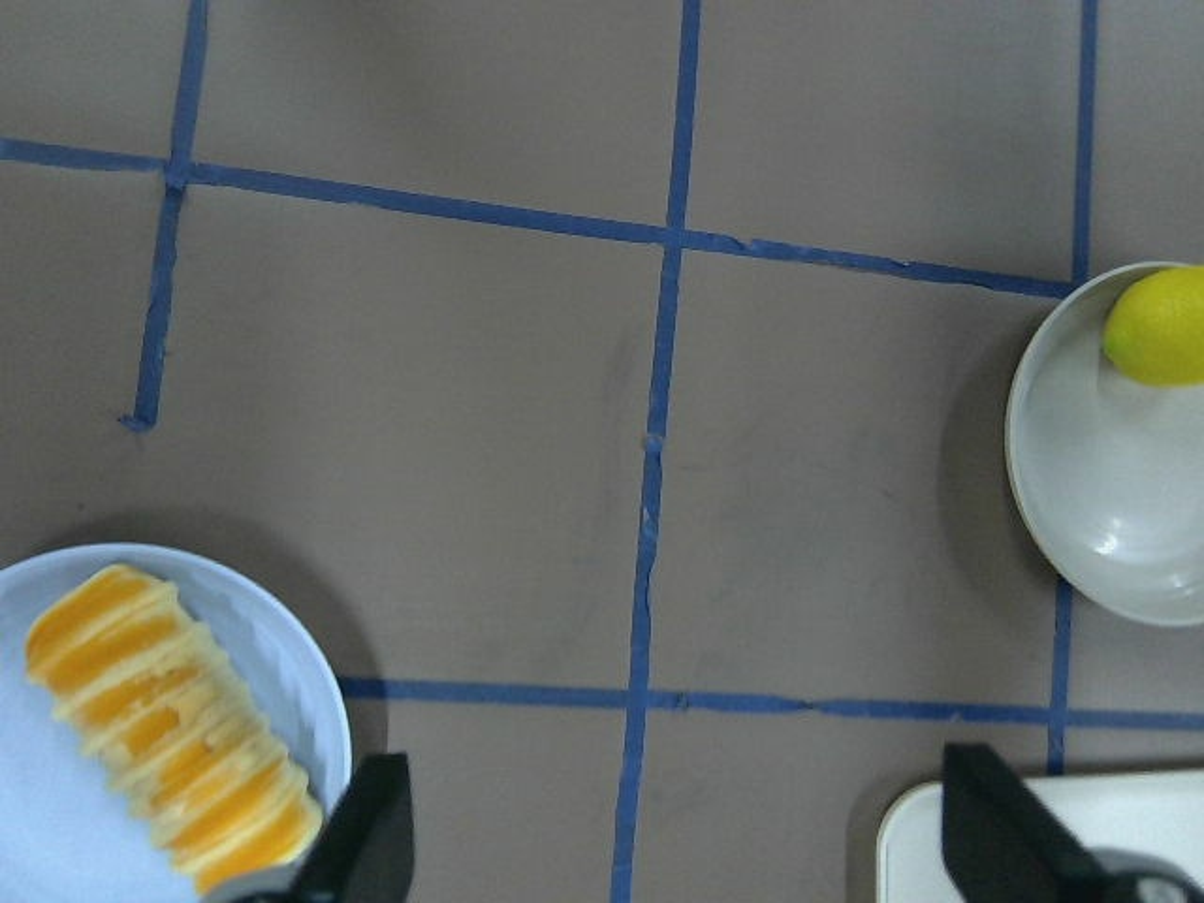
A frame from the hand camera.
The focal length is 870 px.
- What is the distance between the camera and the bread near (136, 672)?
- 36.5 cm
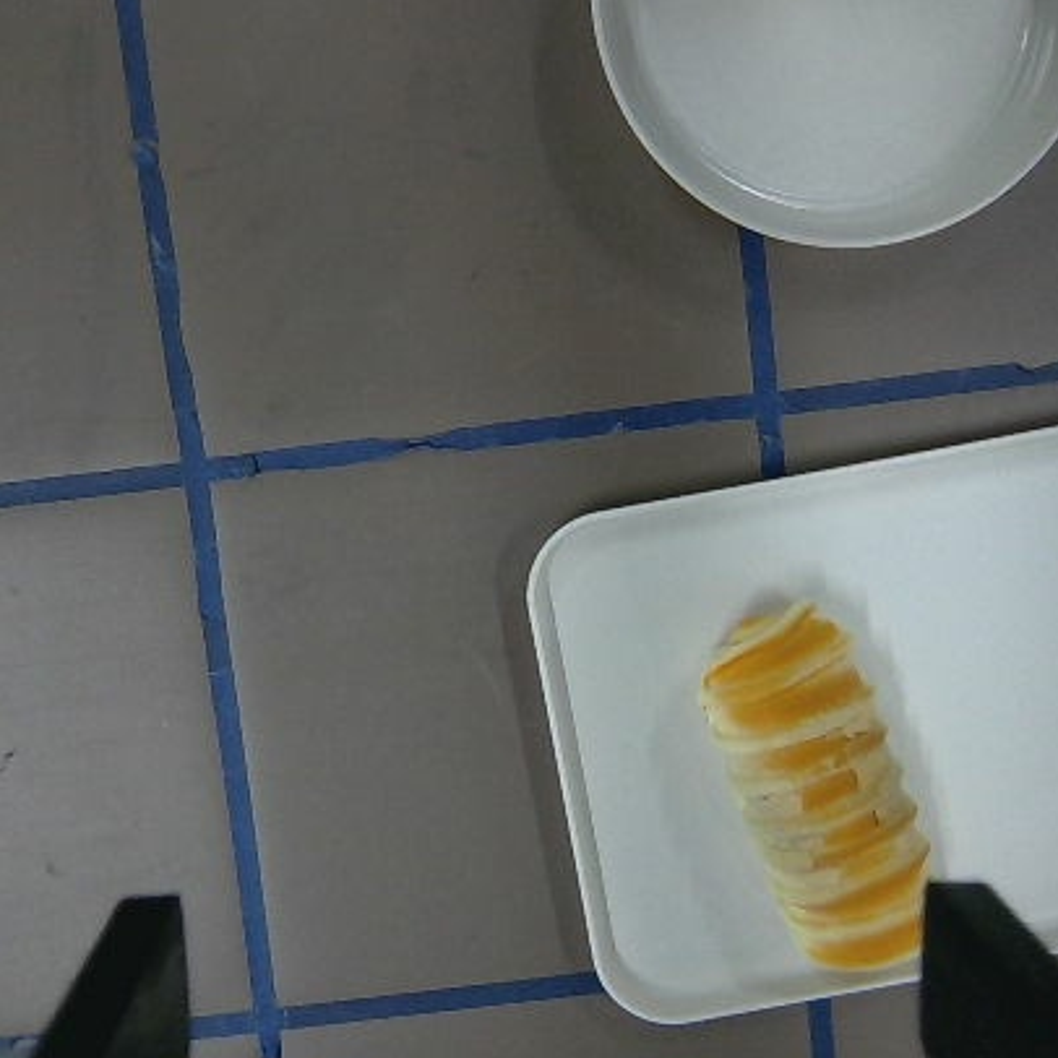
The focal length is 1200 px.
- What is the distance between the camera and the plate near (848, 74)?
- 48.1 cm
